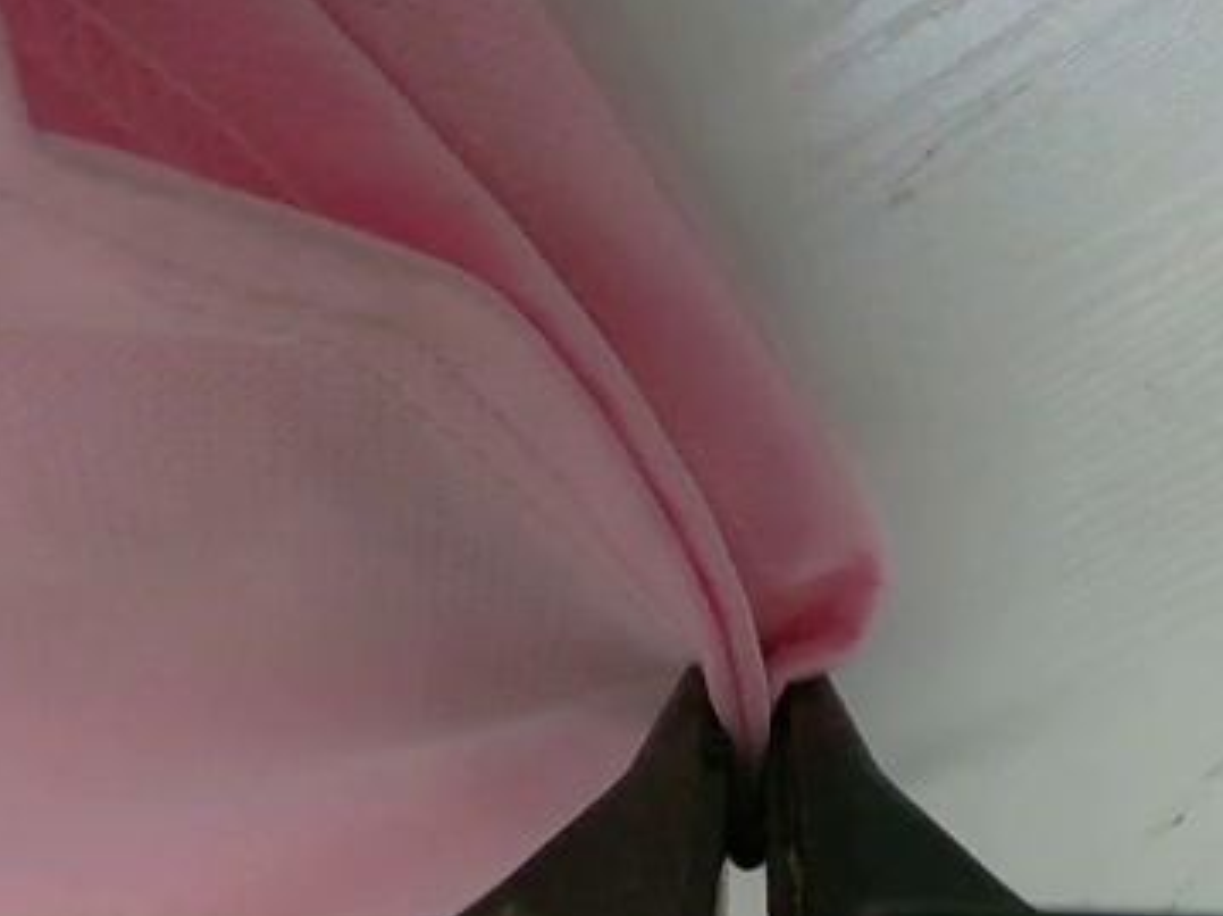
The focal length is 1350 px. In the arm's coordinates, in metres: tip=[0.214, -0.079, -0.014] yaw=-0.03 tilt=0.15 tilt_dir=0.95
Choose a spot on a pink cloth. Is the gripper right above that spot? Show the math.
Pink cloth: at (226, 458)
Spot straight below the gripper: (713, 687)
Offset right in the image ~ -0.044 m
Offset up in the image ~ 0.038 m
Image right, in the arm's axes = (cos(yaw), sin(yaw)) = (cos(-0.03), sin(-0.03)) = (1.000, -0.030)
Image up, in the arm's axes = (-sin(yaw), cos(yaw)) = (0.030, 1.000)
Move = offset right * image right + offset up * image up = -0.044 * (1.000, -0.030) + 0.038 * (0.030, 1.000) = (-0.043, 0.039) m
Goal = tip + move = (0.214, -0.079) + (-0.043, 0.039) = (0.171, -0.040) m
Distance to move = sqrt((-0.043)**2 + 0.039**2) = 0.058 m
Lined up (within 0.02 m)? 0.058 >= 0.02, so no
